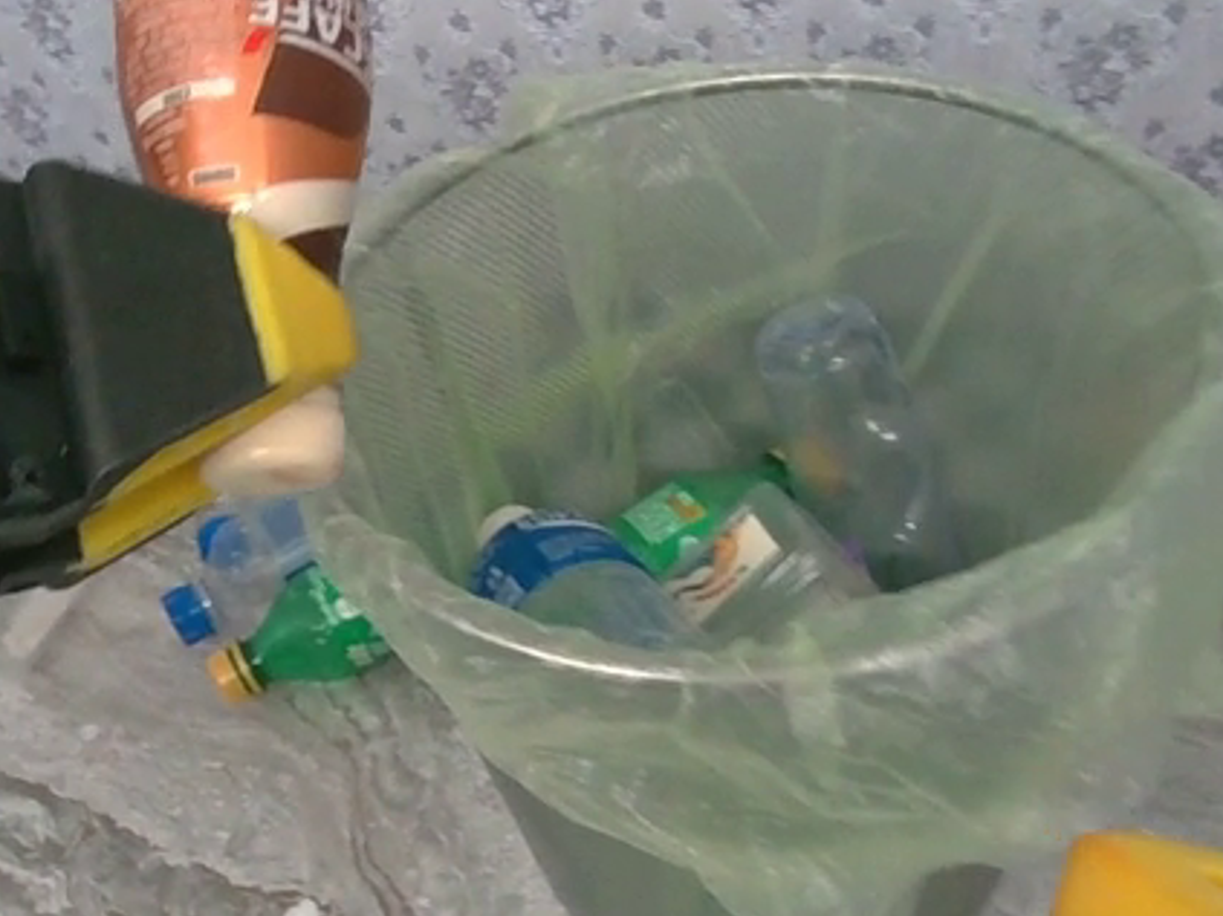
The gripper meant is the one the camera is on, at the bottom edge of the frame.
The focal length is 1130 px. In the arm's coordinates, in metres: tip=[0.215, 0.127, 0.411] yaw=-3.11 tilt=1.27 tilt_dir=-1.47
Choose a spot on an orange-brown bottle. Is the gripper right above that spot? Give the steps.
Orange-brown bottle: at (235, 10)
Going straight down, the gripper lands: below the picture
Error right in the picture ≈ -0.055 m
Error up in the picture ≈ 0.209 m
Picture right, in the arm's axes = (cos(yaw), sin(yaw)) = (cos(-3.11), sin(-3.11)) = (-1.000, -0.032)
Picture up, in the arm's axes = (-sin(yaw), cos(yaw)) = (0.032, -1.000)
Move = error right * picture right + error up * picture up = -0.055 * (-1.000, -0.032) + 0.209 * (0.032, -1.000) = (0.062, -0.207) m
Goal = tip + move = (0.215, 0.127) + (0.062, -0.207) = (0.277, -0.080) m
Distance to move = sqrt(0.062^2 + (-0.207)^2) = 0.216 m
Lined up (within 0.02 m)? 0.216 >= 0.02, so no
